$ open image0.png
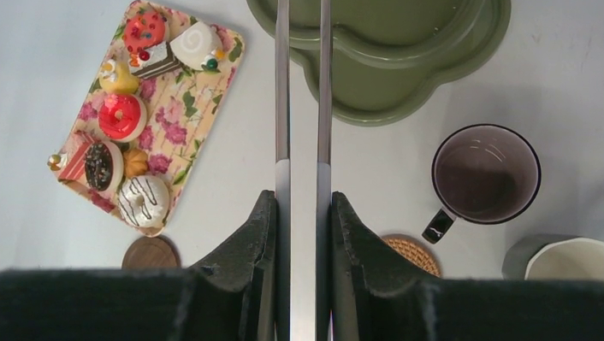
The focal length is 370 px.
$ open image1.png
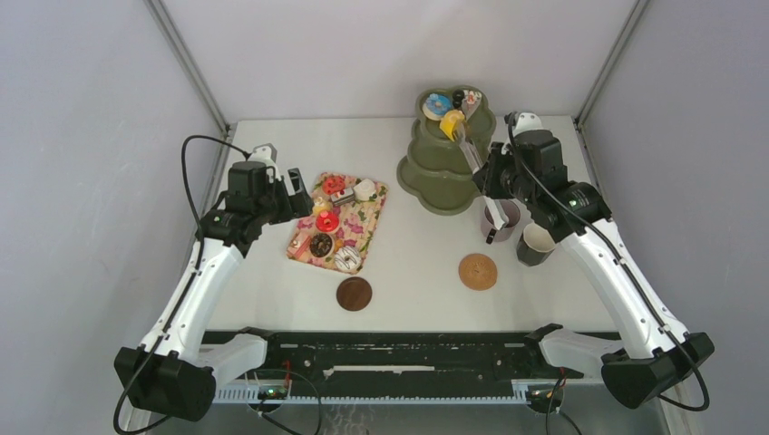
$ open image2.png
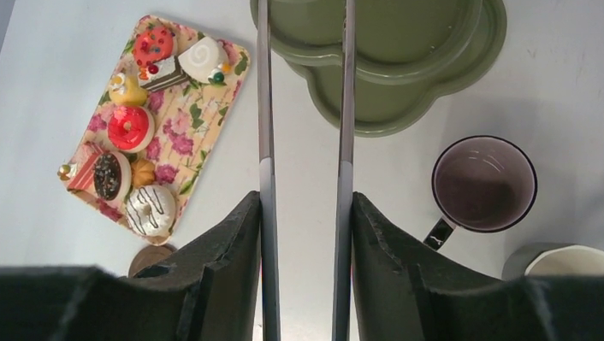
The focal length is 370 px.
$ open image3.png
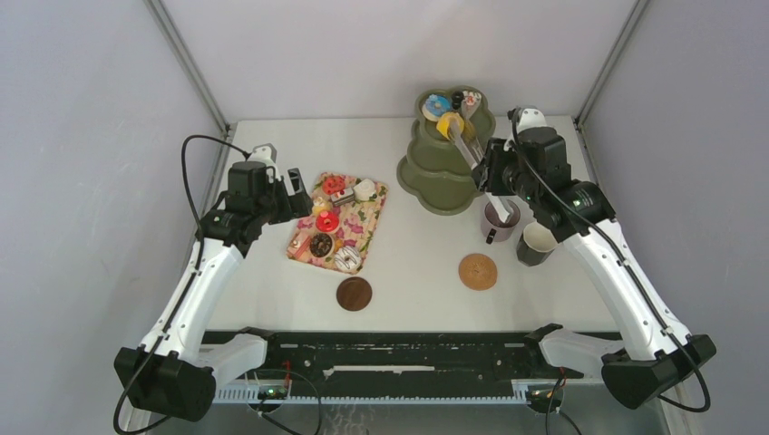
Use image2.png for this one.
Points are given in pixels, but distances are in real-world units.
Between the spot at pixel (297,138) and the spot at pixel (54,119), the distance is 421 millimetres.
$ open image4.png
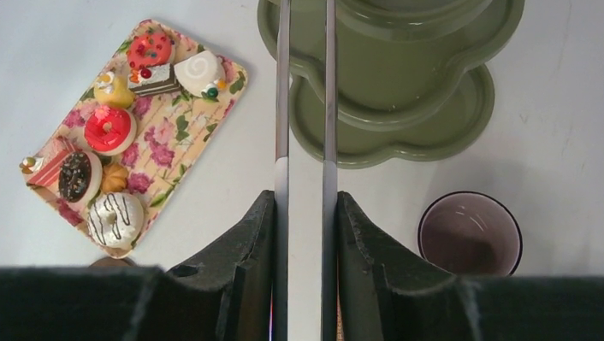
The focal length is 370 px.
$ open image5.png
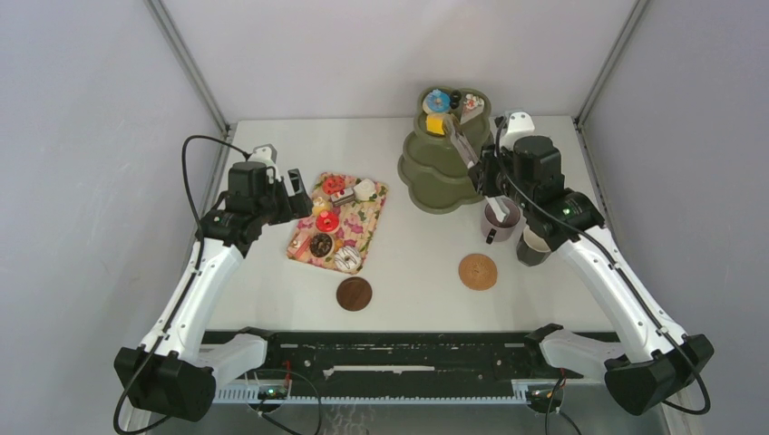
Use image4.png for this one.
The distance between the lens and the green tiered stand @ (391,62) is 310 millimetres.
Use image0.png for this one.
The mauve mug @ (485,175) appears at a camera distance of 387 millimetres.
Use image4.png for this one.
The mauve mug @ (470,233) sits 397 millimetres from the camera.
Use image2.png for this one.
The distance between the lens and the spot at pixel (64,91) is 608 millimetres.
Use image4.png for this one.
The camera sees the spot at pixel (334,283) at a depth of 118 millimetres.
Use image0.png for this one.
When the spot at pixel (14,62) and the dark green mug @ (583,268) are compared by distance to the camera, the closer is the dark green mug @ (583,268).
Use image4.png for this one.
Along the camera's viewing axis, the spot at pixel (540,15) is 446 millimetres out.
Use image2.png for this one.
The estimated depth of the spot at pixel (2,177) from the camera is 625 millimetres.
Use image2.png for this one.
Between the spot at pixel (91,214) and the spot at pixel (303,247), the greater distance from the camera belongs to the spot at pixel (91,214).
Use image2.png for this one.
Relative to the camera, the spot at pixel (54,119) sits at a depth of 607 millimetres.
